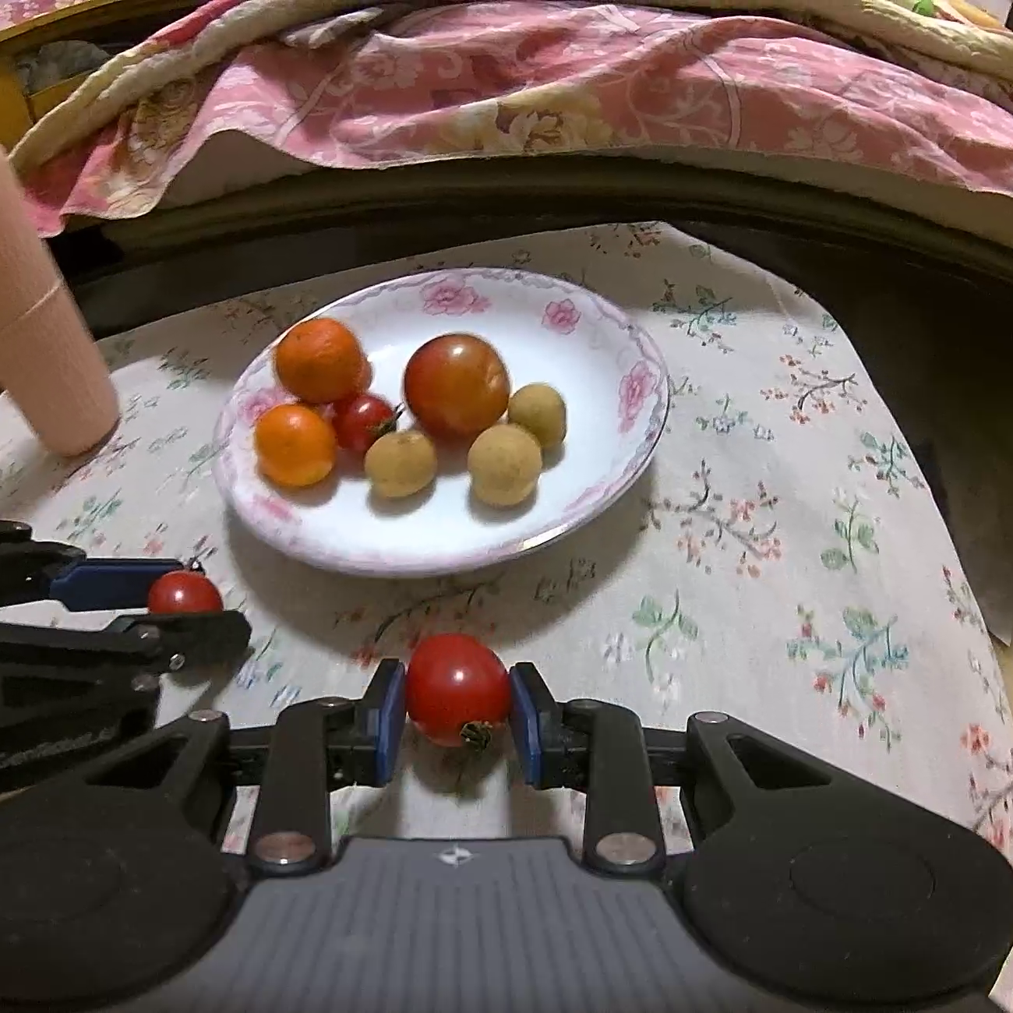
Prompt: From the camera's view, which side of the orange fruit at (294, 445) should you push, right or left, to slide it away from the small yellow fruit at (537, 406)?
Response: right

Prompt: Moving from the tan-yellow round fruit at (502, 462) to the orange fruit at (294, 445), does the horizontal pixel coordinate increase?
Response: no

